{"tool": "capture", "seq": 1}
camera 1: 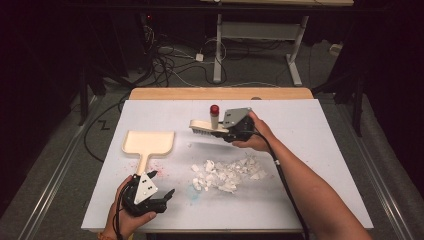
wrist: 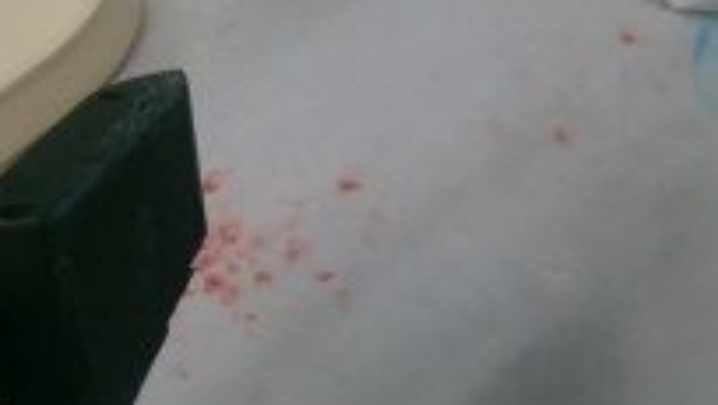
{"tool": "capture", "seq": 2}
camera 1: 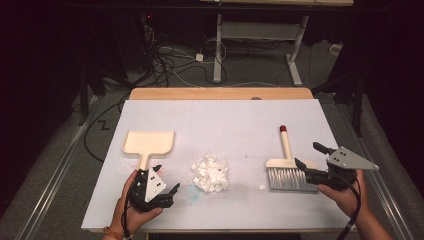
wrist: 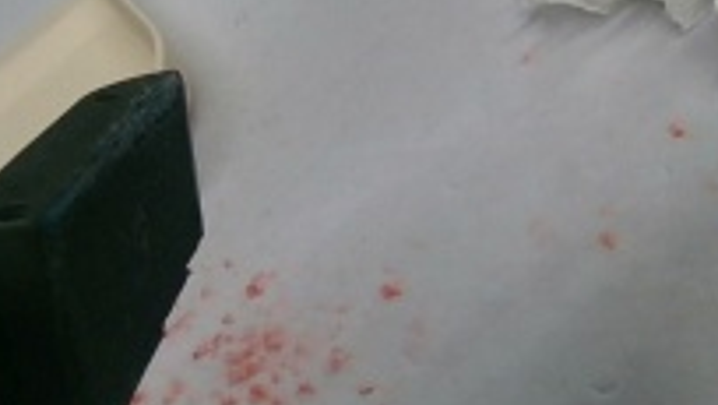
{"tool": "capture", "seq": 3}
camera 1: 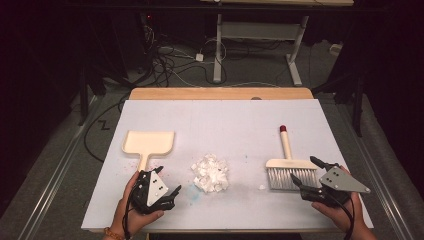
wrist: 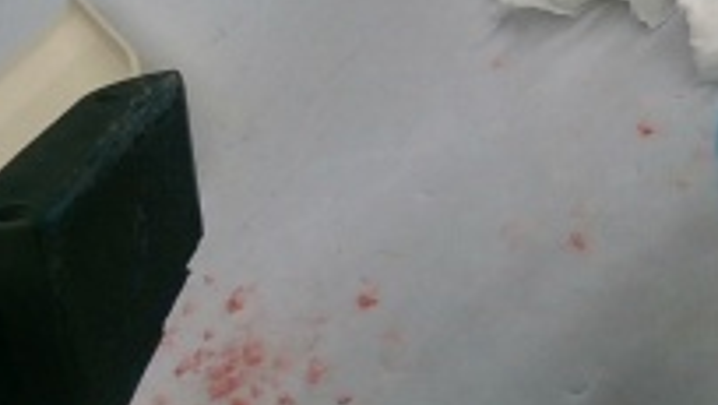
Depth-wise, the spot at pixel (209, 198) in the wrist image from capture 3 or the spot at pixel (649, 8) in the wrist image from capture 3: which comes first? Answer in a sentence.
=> Comparing how far the spot at pixel (209, 198) in the wrist image from capture 3 and the spot at pixel (649, 8) in the wrist image from capture 3 are from the camera, the nearer is the spot at pixel (649, 8) in the wrist image from capture 3.
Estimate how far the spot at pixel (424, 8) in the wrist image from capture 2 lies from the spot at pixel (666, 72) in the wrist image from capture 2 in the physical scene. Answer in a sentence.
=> Measured in 3D, the distance from the spot at pixel (666, 72) in the wrist image from capture 2 to the spot at pixel (424, 8) in the wrist image from capture 2 is 67 mm.
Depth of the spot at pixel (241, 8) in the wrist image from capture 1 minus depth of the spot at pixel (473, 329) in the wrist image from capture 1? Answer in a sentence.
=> The camera's distance to the spot at pixel (241, 8) in the wrist image from capture 1 is greater than its distance to the spot at pixel (473, 329) in the wrist image from capture 1 by 62 mm.
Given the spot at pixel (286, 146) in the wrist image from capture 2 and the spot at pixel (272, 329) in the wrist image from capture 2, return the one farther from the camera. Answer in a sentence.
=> Depth comparison of the spot at pixel (286, 146) in the wrist image from capture 2 and the spot at pixel (272, 329) in the wrist image from capture 2: the farther is the spot at pixel (286, 146) in the wrist image from capture 2.
